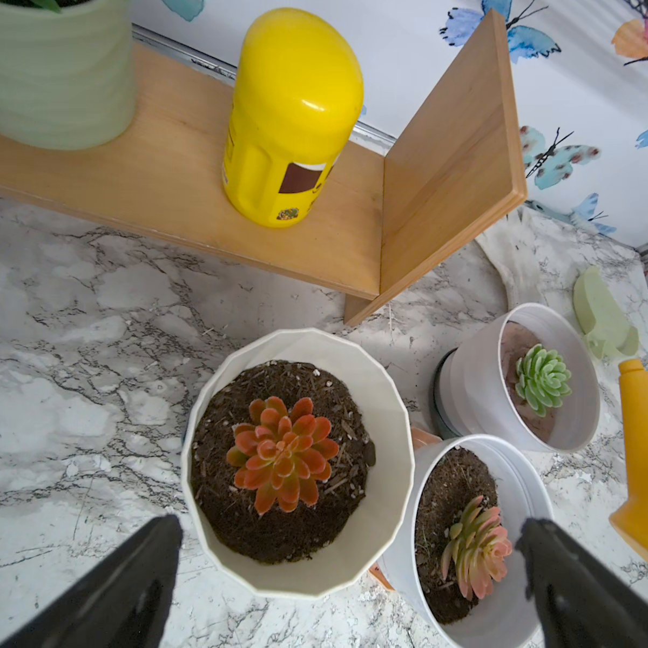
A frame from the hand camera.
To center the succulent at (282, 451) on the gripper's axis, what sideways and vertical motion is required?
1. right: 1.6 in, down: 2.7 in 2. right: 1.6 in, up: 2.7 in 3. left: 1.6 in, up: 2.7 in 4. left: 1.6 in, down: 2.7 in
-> 4.
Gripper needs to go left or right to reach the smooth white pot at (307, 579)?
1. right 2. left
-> 2.
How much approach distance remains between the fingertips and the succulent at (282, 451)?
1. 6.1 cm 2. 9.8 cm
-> 2.
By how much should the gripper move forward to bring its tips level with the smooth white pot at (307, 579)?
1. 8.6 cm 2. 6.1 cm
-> 2.
